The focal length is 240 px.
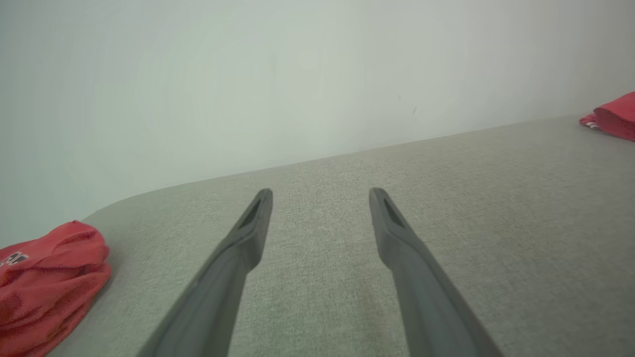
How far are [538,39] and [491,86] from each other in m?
0.120

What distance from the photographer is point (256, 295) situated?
16.7cm

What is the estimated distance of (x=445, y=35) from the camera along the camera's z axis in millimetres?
439

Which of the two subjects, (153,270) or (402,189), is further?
(402,189)

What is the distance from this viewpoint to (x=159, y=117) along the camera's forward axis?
1.497ft

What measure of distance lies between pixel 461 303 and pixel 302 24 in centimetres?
47.4

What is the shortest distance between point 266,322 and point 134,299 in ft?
0.373

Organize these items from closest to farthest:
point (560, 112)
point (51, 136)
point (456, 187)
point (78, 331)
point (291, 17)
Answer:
point (78, 331) < point (456, 187) < point (291, 17) < point (51, 136) < point (560, 112)

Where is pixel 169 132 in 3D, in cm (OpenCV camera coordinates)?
(-29.3, -11.2, 47.2)

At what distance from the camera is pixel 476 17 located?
0.428 meters

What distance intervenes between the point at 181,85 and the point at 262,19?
0.617 ft

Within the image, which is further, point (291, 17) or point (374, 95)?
point (374, 95)

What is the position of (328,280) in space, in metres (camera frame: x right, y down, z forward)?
(0.008, 0.064, 0.168)

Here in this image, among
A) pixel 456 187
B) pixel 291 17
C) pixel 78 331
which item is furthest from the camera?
pixel 291 17

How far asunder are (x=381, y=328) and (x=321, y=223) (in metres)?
0.100

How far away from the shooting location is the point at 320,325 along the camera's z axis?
144mm

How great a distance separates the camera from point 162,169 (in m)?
0.506

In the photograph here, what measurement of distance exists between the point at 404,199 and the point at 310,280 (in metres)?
0.120

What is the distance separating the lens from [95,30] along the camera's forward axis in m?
0.378

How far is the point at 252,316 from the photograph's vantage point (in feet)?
0.508

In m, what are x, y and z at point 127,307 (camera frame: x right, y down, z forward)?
(-0.143, 0.090, 0.175)

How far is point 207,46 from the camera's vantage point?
16.15 inches
